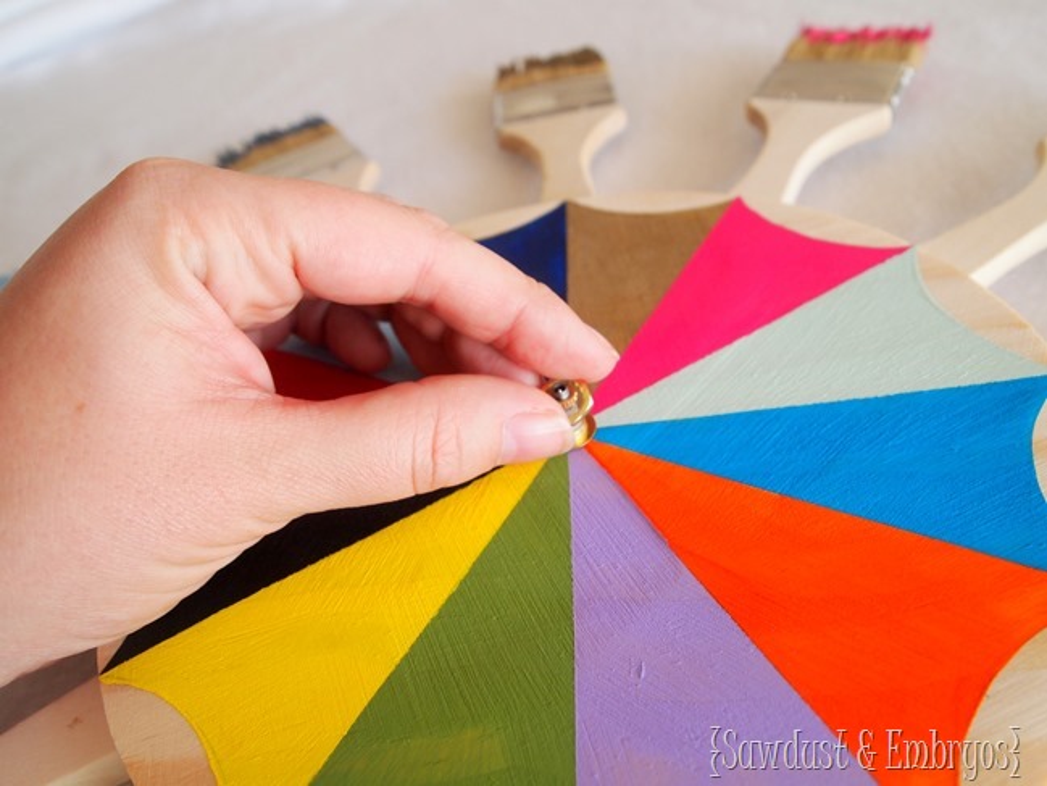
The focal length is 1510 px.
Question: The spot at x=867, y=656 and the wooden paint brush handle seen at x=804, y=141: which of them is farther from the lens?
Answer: wooden paint brush handle seen at x=804, y=141

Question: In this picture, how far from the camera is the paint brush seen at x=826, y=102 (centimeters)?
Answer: 50.3

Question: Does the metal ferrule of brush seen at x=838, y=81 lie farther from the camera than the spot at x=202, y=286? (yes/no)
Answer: Yes

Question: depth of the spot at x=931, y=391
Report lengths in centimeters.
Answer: 40.4

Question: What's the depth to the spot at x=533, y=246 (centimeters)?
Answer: 47.0

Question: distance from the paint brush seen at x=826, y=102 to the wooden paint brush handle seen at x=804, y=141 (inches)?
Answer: 0.8

